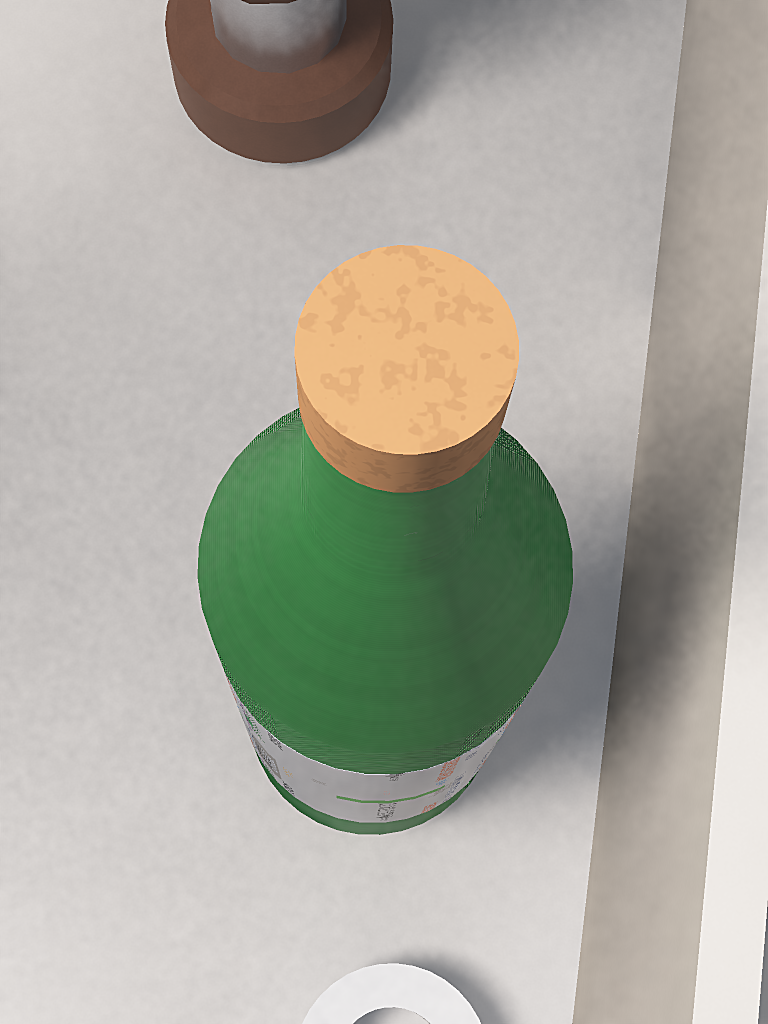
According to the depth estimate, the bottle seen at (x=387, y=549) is 25.4 centimetres from the camera.
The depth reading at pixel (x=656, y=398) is 49.9 centimetres.
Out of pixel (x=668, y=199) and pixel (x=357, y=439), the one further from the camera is pixel (x=668, y=199).
